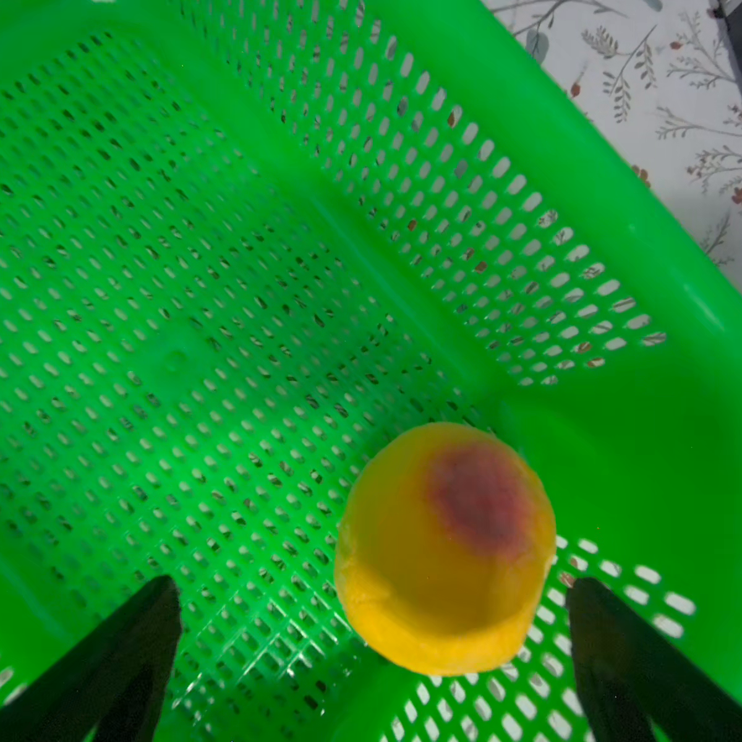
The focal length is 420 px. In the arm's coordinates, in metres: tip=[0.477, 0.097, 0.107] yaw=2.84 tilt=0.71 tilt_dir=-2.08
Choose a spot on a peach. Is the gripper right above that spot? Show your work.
Peach: at (447, 552)
Spot straight below the gripper: (365, 574)
Error right in the picture ≈ 0.022 m
Error up in the picture ≈ 0.007 m
Picture right, in the arm's axes = (cos(yaw), sin(yaw)) = (cos(2.84), sin(2.84)) = (-0.955, 0.297)
Picture up, in the arm's axes = (-sin(yaw), cos(yaw)) = (-0.297, -0.955)
Move = error right × picture right + error up × picture up = 0.022 × (-0.955, 0.297) + 0.007 × (-0.297, -0.955) = (-0.023, 0.000) m
Target = tip + move = (0.477, 0.097) + (-0.023, 0.000) = (0.454, 0.097) m
Length of the move = √((-0.023)² + 0.000²) = 0.023 m
Lined up (within 0.02 m)? 0.023 ≥ 0.02, so no
